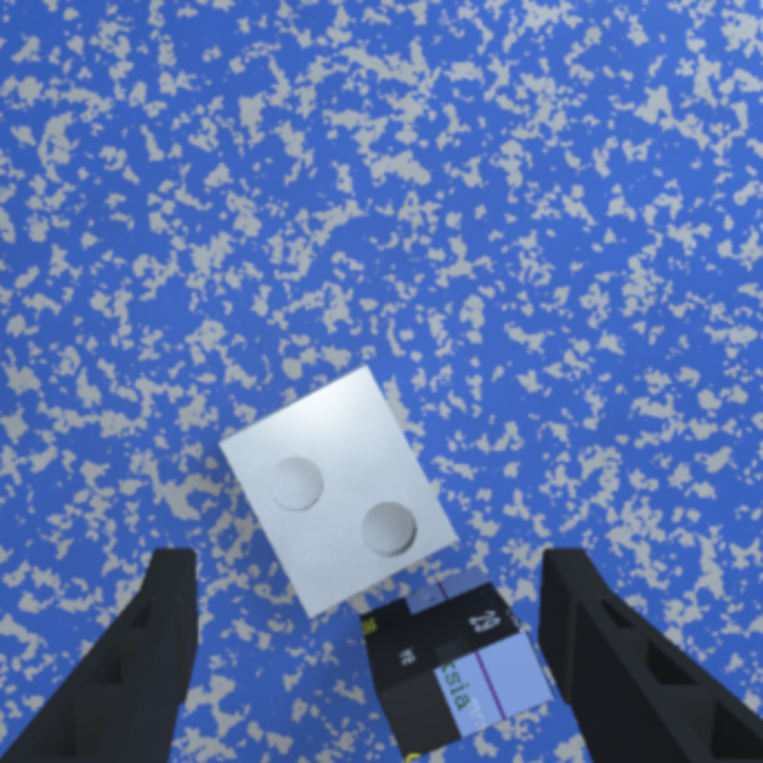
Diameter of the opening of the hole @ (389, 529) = 2.4 cm
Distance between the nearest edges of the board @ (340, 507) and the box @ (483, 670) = 1.3 cm
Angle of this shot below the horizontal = 83°
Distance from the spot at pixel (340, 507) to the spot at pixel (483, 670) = 9.0 cm
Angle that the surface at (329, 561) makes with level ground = 0°
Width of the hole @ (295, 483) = 2.4 cm
